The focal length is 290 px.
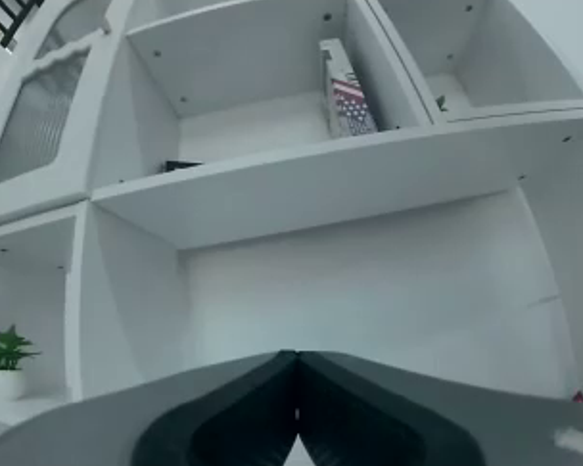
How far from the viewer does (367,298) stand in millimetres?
505

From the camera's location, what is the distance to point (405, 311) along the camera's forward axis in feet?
1.606

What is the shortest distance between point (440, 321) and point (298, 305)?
0.256 m

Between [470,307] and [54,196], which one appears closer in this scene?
[54,196]

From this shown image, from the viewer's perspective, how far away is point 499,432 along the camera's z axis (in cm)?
5.0

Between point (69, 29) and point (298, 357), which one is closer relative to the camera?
point (298, 357)

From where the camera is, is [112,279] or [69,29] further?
[69,29]

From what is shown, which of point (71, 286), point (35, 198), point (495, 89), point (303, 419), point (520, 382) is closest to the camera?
point (303, 419)

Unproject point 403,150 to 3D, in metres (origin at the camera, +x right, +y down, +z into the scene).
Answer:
(0.126, -0.092, 0.304)

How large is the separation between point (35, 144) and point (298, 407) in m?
0.510

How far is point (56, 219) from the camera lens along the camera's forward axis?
29.3cm

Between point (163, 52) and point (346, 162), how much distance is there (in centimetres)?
40.8

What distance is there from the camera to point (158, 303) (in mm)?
418

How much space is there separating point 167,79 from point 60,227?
363mm

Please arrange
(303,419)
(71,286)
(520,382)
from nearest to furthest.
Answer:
(303,419), (71,286), (520,382)

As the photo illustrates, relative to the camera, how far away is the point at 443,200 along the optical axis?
49.7 centimetres

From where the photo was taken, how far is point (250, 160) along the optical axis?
0.955 ft

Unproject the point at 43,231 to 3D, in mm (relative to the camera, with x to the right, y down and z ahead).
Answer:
(-325, 2, 312)

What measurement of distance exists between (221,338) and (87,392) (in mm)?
296

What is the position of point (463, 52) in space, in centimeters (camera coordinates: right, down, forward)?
(38.3, -39.6, 51.9)

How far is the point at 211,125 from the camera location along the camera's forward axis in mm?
613

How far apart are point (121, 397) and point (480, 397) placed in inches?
3.88

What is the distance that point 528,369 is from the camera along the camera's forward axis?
1.384 feet
